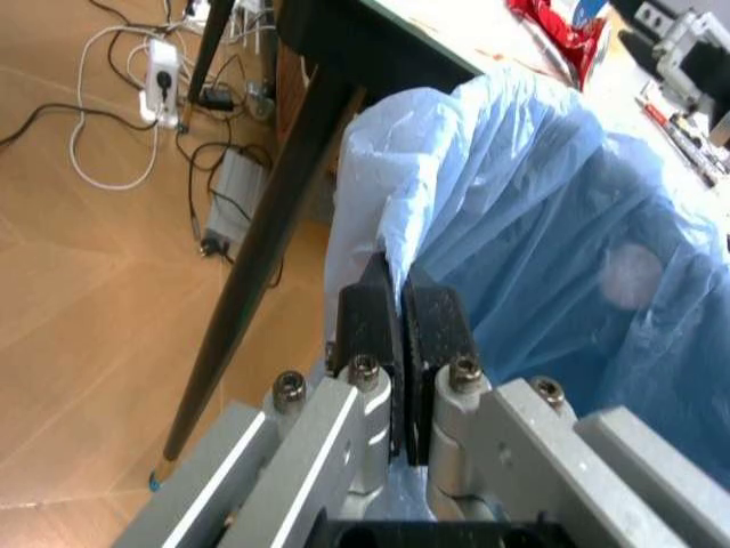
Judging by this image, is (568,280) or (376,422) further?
(568,280)

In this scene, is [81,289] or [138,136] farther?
[138,136]

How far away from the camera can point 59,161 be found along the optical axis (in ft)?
2.871

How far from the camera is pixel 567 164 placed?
0.198 metres

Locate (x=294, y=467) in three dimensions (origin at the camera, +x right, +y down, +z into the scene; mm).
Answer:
(-13, 26, 68)

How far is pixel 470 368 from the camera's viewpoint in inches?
3.56

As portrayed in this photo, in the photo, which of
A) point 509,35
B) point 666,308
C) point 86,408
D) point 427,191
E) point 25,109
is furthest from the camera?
point 25,109

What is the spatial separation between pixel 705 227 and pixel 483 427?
0.193 m

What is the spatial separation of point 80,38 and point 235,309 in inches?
41.31

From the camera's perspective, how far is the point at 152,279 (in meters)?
0.870

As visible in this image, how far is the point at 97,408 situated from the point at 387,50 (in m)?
0.766

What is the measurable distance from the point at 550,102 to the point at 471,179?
52 mm

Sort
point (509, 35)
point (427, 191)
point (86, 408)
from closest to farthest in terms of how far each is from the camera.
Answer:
point (427, 191), point (509, 35), point (86, 408)

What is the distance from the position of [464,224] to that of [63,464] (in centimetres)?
78.4

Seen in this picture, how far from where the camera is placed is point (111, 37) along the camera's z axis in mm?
1122

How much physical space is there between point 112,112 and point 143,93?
0.101 m

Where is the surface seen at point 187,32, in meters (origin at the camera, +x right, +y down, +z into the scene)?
(-0.630, -0.651, 1.316)

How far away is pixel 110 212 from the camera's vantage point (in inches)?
34.91

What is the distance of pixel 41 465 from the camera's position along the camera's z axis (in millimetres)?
631

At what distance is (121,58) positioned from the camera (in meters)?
1.108

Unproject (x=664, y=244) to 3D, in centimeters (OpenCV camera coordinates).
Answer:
(16.2, -1.2, 19.8)

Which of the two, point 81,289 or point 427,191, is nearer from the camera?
point 427,191

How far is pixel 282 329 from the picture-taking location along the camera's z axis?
99.5cm
